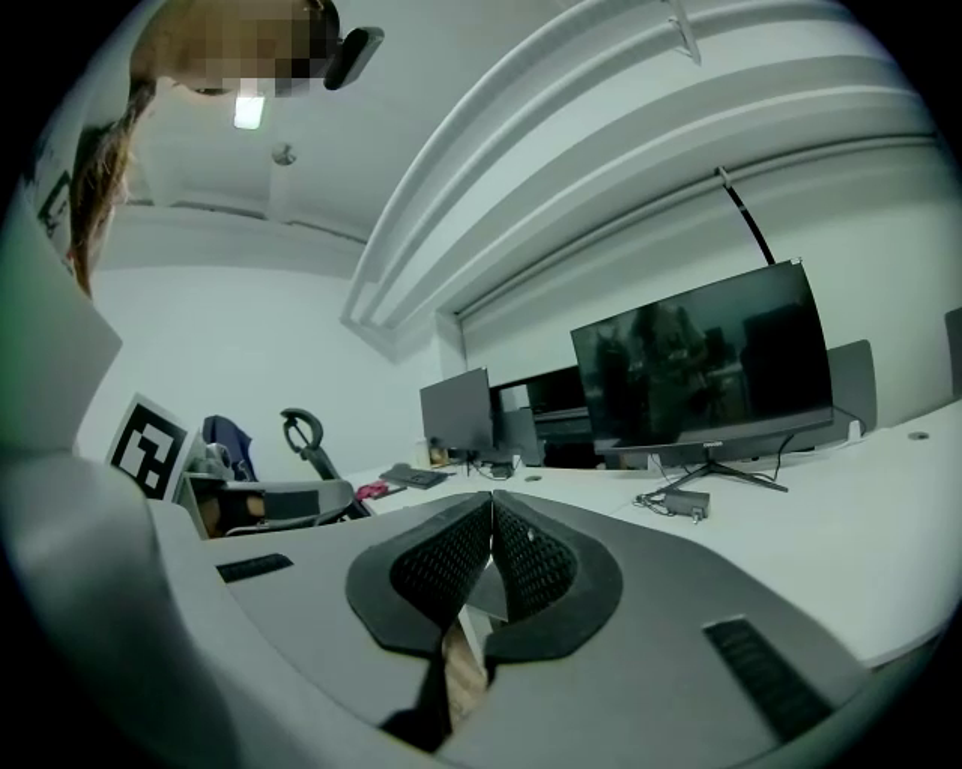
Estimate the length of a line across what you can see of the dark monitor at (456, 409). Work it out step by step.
True size ~ 34.3 cm
Edge pixels: (454, 377), (459, 448)
Apparent size = sqrt((459 - 454)**2 + (448 - 377)**2) = 71 px
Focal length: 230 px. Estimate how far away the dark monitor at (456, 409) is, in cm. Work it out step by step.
Depth = focal length * true size / apparent size = 230 * 34.3 / 71 = 111.1 cm
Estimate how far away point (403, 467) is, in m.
1.146
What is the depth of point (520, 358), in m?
1.274
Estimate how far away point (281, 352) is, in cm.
140.1
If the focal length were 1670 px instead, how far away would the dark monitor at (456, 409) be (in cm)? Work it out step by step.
Depth = focal length * true size / apparent size = 1670 * 34.3 / 71 = 806.8 cm
